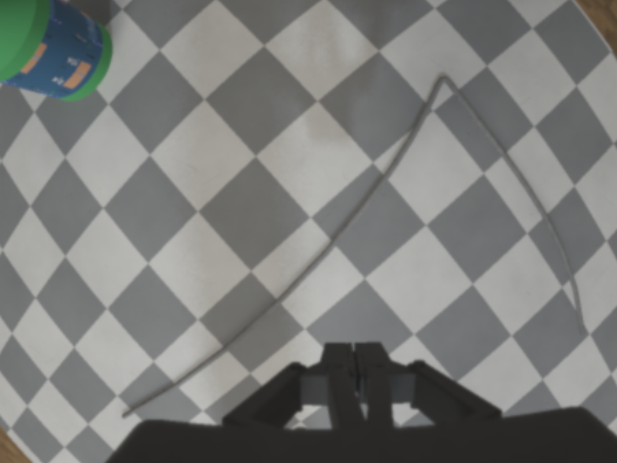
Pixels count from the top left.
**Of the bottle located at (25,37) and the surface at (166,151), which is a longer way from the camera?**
Out of the bottle located at (25,37) and the surface at (166,151), the one further from the camera is the surface at (166,151).

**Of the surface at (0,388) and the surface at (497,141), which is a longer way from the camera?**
Out of the surface at (0,388) and the surface at (497,141), the one further from the camera is the surface at (0,388).

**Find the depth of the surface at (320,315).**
The surface at (320,315) has a depth from the camera of 10.5 inches.

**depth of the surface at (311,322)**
The depth of the surface at (311,322) is 10.6 inches.

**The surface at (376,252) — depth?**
In this image, the depth of the surface at (376,252) is roughly 10.3 inches.

